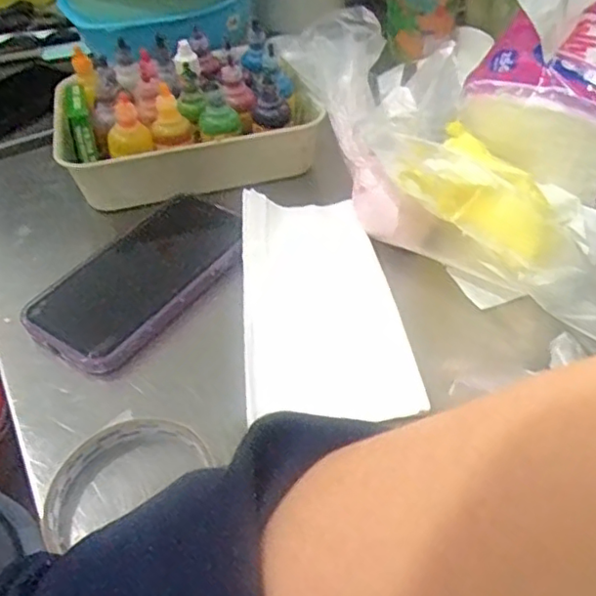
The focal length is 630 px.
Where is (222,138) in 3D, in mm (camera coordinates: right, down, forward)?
(-54, -115, 452)

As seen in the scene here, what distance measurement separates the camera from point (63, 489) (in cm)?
30.9

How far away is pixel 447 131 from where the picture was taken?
43.1 centimetres

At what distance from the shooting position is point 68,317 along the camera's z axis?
1.361 feet

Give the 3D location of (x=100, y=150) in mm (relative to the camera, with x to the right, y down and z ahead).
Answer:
(-149, -111, 473)

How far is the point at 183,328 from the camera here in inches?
15.21

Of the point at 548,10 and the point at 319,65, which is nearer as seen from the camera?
the point at 548,10

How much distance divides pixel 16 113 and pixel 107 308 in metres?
0.360

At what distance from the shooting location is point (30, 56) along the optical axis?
25.83 inches

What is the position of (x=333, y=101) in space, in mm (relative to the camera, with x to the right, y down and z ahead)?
(26, -142, 453)

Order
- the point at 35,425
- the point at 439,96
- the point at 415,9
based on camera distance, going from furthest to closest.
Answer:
the point at 415,9
the point at 439,96
the point at 35,425

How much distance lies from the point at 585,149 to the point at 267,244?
0.215 metres

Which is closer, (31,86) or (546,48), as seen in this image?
(546,48)

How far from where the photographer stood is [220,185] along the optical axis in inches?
18.76

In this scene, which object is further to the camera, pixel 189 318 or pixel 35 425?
pixel 189 318

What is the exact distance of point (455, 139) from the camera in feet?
1.378

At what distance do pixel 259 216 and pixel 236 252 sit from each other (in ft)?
0.109

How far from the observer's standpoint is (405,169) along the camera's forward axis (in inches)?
13.65

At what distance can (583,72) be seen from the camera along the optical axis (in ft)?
1.306

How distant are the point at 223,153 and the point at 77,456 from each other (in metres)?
0.239

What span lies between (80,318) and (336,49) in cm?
26.1

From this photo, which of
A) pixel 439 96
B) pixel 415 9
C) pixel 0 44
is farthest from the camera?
pixel 0 44

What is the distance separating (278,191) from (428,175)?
184 millimetres
